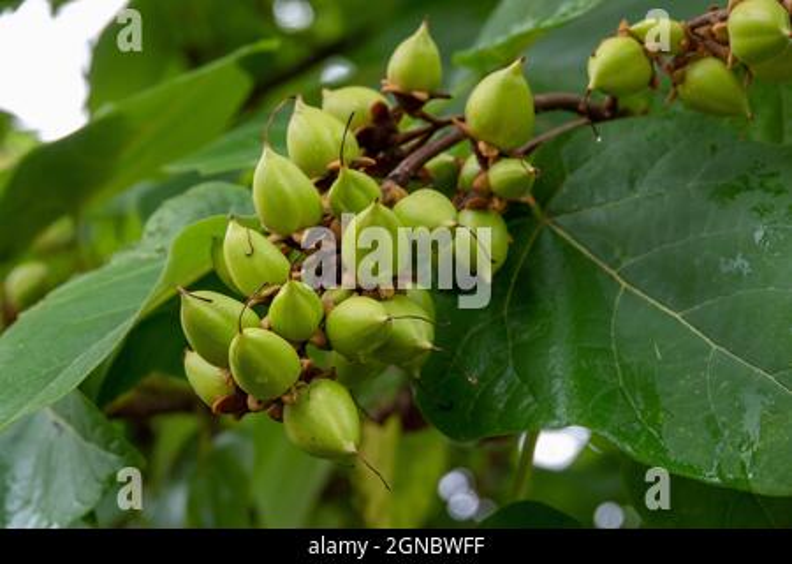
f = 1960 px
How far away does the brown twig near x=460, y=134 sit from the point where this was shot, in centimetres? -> 84.0 cm
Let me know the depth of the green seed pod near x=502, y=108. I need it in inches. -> 31.8 in
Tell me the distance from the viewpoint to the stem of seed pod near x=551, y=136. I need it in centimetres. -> 87.8 cm
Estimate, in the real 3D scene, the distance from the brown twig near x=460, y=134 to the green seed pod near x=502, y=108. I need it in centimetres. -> 3.7 cm
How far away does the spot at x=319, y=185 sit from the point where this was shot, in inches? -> 31.9 in
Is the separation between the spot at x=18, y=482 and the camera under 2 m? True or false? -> True
